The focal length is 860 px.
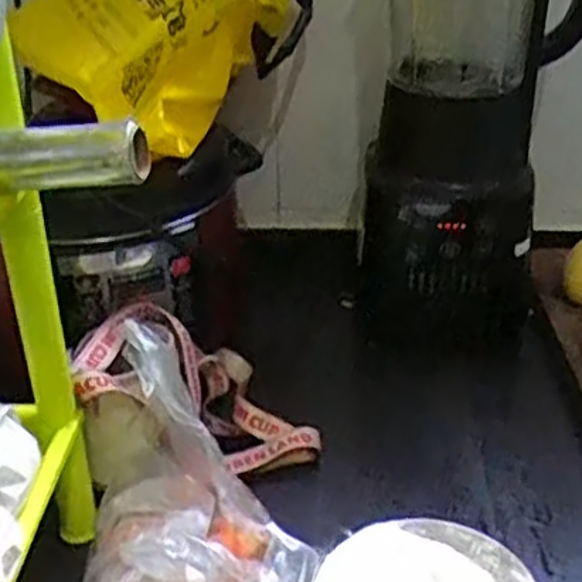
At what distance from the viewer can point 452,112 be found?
81.4 cm

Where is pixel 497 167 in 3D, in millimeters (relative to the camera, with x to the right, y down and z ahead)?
(203, -121, 828)

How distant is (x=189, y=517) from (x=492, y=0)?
56.3cm

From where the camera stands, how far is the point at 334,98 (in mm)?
1053

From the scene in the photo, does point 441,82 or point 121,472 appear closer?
point 121,472

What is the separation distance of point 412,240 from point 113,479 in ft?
1.335

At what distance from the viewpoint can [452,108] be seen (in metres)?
0.812

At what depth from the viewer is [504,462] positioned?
0.740m

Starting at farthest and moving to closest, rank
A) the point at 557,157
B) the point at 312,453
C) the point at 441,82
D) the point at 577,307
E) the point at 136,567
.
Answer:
the point at 557,157 → the point at 577,307 → the point at 441,82 → the point at 312,453 → the point at 136,567

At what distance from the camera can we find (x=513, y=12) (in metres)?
0.821

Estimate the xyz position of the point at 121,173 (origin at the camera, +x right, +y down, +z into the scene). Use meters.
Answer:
(-0.094, -0.065, 0.484)

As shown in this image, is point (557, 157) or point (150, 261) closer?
point (150, 261)

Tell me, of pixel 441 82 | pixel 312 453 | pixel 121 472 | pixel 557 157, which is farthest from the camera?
pixel 557 157

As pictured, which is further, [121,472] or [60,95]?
[60,95]

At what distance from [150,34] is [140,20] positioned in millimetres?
93

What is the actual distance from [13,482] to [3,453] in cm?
2.1

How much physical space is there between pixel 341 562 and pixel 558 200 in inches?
33.62

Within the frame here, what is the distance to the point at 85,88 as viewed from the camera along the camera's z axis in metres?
0.719

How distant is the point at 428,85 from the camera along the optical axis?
0.834m

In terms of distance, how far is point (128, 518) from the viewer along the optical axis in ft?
1.909

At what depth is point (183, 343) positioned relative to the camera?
746 mm

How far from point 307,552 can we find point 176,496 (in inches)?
3.80

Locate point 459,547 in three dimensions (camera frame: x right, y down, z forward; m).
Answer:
(0.121, 0.184, 0.610)
